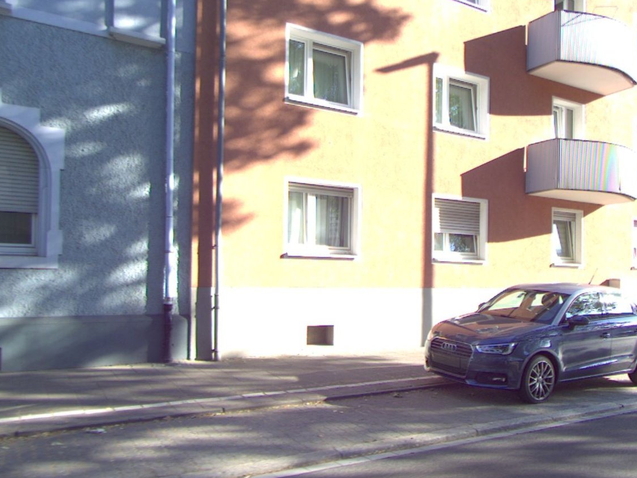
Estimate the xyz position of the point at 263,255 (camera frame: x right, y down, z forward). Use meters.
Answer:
(-0.94, 0.29, 9.65)

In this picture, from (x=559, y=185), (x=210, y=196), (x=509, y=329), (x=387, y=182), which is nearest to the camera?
(x=509, y=329)

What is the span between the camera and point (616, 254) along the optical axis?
581 inches

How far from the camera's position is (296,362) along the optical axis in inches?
345

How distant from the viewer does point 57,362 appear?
803 centimetres

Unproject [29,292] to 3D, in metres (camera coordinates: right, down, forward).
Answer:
(-4.11, 0.74, 7.96)

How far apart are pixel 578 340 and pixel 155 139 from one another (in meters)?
6.83

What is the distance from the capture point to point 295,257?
9.94 m

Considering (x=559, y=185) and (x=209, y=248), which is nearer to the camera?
(x=209, y=248)

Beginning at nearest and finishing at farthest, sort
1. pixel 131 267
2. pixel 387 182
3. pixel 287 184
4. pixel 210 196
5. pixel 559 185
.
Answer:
pixel 131 267 < pixel 210 196 < pixel 287 184 < pixel 387 182 < pixel 559 185

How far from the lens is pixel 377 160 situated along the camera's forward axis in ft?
35.8

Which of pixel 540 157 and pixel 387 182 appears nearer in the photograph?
pixel 387 182

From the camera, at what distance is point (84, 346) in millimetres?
8229

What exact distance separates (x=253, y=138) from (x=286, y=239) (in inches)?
71.6

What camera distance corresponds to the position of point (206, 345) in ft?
29.9

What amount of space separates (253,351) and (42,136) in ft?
14.8

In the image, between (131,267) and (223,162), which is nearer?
(131,267)

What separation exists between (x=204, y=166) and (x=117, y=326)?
9.17 ft

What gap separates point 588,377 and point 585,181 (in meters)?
5.63

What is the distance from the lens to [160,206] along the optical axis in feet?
29.3

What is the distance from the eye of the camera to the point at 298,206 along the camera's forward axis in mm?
10366

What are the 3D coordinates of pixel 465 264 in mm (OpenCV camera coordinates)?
(3191, 534, 11966)

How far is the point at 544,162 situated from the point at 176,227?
323 inches
